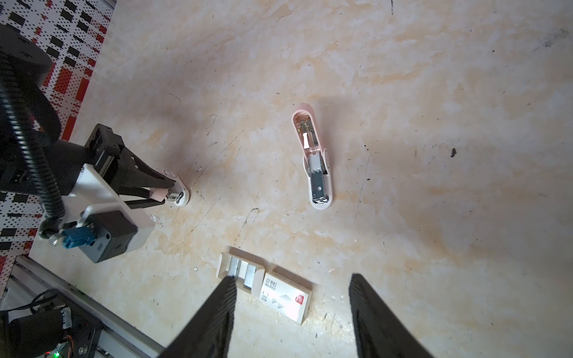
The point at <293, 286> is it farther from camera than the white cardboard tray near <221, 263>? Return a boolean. False
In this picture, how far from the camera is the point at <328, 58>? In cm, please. 28.0 cm
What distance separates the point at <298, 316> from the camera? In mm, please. 210 mm
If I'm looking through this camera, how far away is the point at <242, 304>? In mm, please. 253 mm
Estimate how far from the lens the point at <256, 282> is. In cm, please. 23.5 cm
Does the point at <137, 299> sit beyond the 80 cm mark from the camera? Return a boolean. False
